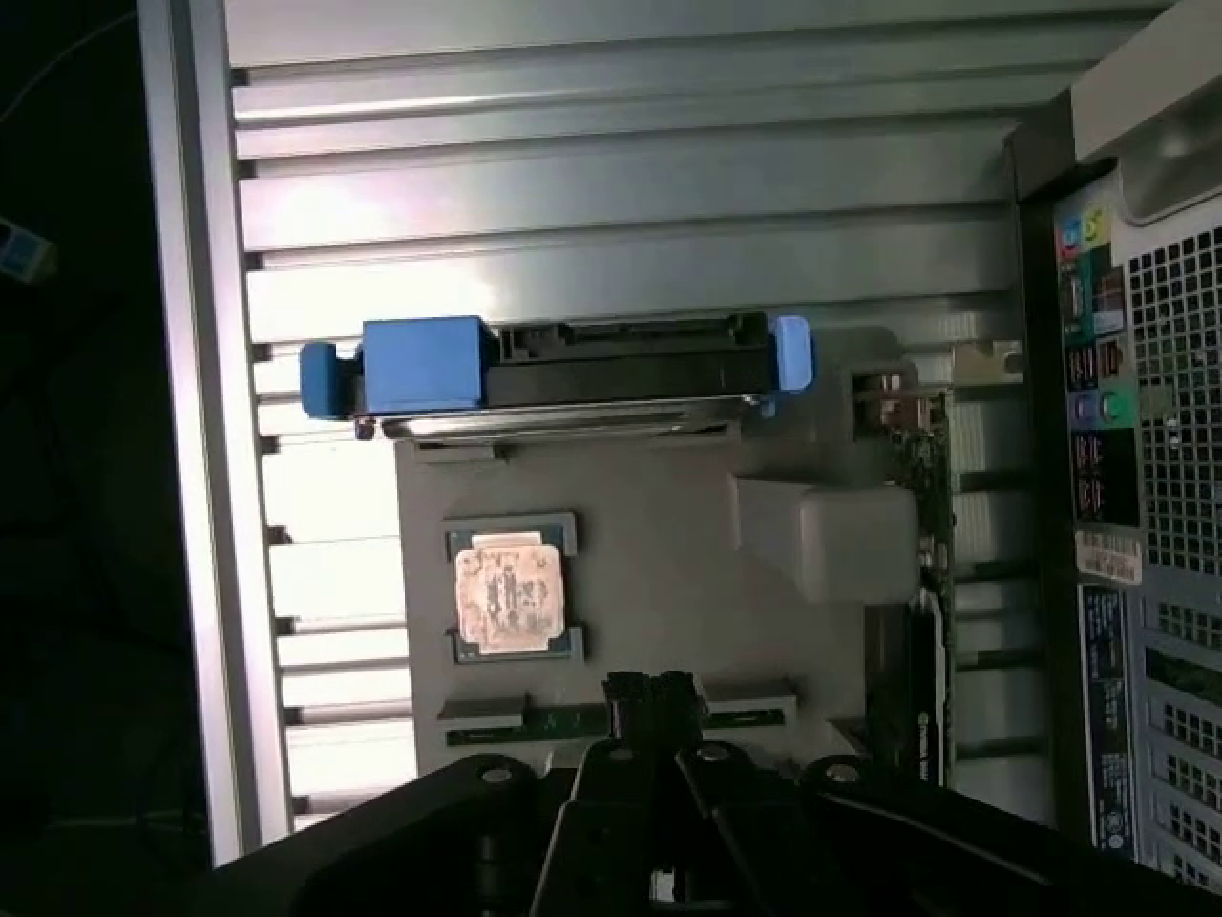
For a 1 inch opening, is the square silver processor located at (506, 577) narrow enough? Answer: No
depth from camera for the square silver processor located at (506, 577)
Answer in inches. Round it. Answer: Approximately 12 inches
